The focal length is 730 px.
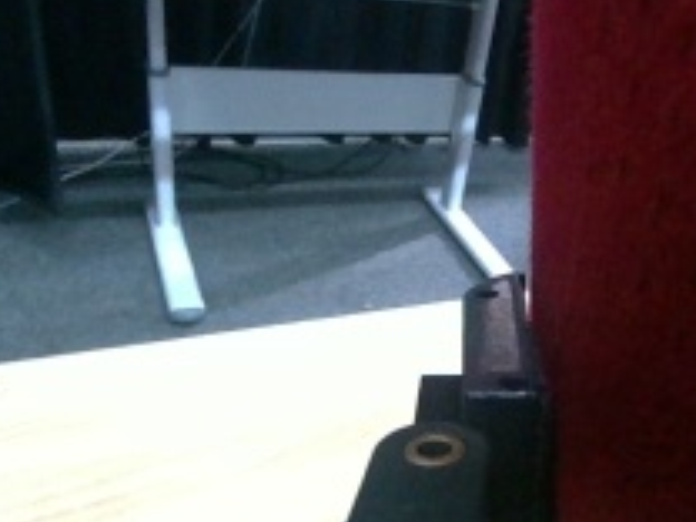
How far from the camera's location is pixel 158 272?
1.632m

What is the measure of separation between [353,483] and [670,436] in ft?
1.235

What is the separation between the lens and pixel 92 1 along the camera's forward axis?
1.898m

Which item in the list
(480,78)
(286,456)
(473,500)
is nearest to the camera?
(473,500)

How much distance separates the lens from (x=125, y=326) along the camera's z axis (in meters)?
1.480

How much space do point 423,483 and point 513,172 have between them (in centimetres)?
226.1

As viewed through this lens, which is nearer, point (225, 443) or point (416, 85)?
point (225, 443)

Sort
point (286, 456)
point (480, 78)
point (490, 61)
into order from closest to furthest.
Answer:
point (286, 456) → point (480, 78) → point (490, 61)

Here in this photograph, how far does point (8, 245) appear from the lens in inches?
66.62

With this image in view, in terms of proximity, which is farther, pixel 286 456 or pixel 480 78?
pixel 480 78

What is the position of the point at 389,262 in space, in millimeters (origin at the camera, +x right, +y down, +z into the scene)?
(106, 5, 1736)

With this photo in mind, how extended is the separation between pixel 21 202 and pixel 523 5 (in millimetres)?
1432

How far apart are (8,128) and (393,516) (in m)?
1.705

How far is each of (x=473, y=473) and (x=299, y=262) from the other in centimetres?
163.8

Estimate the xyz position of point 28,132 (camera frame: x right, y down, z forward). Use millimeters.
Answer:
(-609, -247, 1568)

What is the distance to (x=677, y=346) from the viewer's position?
54 mm

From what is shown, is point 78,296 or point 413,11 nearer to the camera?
point 78,296

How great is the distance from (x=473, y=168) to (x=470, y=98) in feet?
1.592

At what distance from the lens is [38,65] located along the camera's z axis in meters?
1.468

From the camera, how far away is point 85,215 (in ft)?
5.975

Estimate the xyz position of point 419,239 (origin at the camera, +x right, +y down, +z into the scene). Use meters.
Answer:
(0.188, -0.054, 1.844)

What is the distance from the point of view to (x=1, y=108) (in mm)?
1589

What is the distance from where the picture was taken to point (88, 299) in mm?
1543
